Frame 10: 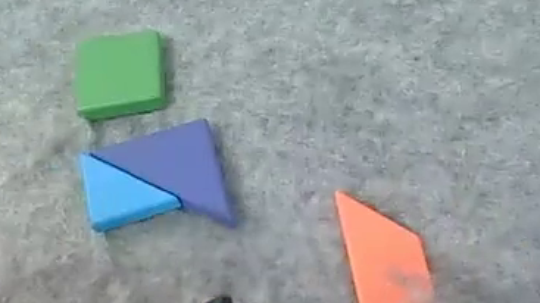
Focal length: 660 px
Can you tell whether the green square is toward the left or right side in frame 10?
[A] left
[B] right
A
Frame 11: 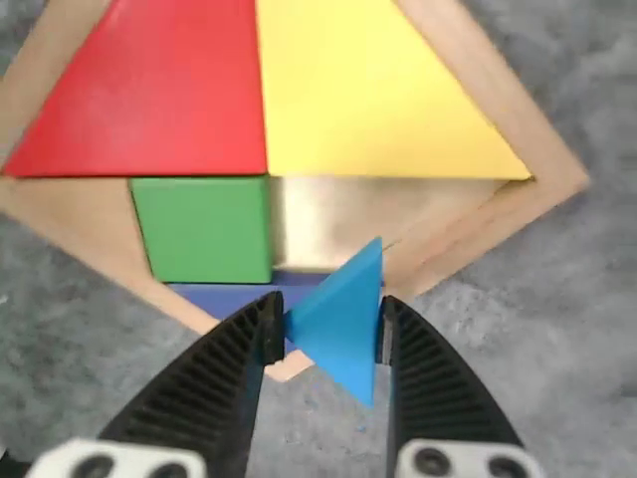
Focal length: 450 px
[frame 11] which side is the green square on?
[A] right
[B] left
B
